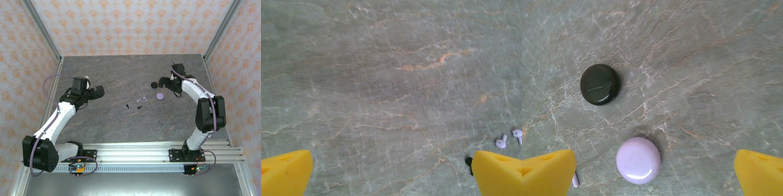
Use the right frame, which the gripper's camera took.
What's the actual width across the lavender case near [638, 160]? 1.9 in.
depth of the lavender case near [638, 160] 6.5 in.
